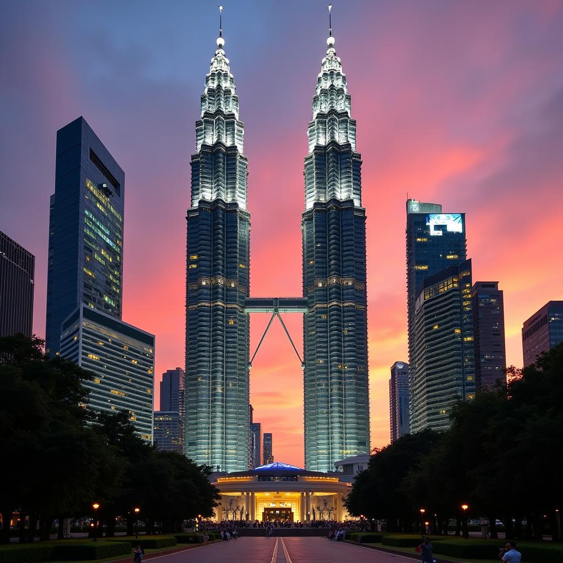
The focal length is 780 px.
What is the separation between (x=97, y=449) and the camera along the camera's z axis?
214 ft

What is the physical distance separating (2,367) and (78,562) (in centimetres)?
1692

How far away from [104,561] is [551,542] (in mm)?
35168

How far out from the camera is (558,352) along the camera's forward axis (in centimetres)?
6944

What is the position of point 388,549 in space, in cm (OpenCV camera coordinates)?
(1080, 2694, 7850)

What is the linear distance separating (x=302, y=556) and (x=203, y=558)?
8.73 m

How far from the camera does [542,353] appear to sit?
3081 inches

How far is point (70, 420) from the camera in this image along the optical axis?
246ft

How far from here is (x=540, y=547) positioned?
1969 inches

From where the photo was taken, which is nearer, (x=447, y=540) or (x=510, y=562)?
(x=510, y=562)

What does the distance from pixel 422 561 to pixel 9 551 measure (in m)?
25.9

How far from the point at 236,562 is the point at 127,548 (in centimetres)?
1253

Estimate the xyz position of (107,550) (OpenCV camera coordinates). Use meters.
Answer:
(-13.51, 20.85, 60.62)

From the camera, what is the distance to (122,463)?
77062 millimetres

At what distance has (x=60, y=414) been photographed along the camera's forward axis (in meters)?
73.2

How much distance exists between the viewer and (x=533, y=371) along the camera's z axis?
7688 cm

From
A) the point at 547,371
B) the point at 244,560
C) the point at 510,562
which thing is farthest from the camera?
the point at 547,371

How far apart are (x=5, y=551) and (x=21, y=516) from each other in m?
33.1

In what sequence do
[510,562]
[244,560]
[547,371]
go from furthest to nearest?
[547,371] → [244,560] → [510,562]

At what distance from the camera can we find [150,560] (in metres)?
61.8

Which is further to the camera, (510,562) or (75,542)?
(75,542)

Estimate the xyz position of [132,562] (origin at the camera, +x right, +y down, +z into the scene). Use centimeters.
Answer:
(-1137, 2146, 5972)
